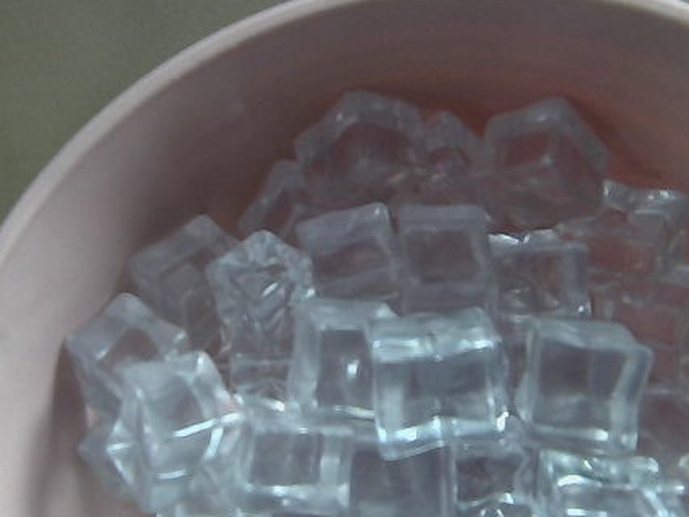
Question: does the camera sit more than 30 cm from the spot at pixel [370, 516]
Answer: No

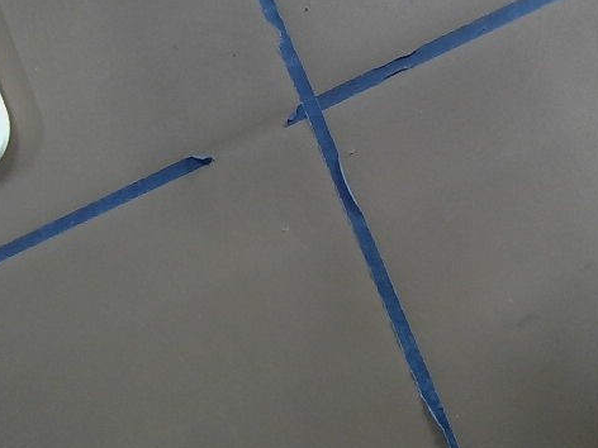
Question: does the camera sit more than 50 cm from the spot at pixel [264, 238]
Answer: No

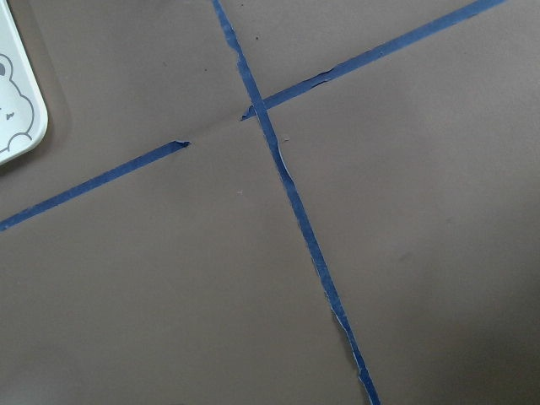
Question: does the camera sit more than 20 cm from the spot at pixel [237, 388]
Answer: Yes

